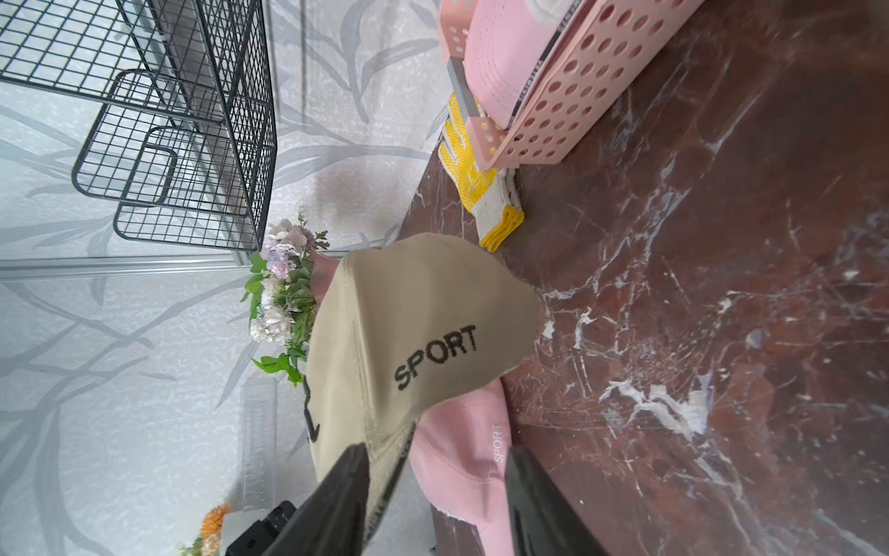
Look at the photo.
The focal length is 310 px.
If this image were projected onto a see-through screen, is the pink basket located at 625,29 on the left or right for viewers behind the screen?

Left.

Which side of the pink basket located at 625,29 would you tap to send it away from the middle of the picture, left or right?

Left.

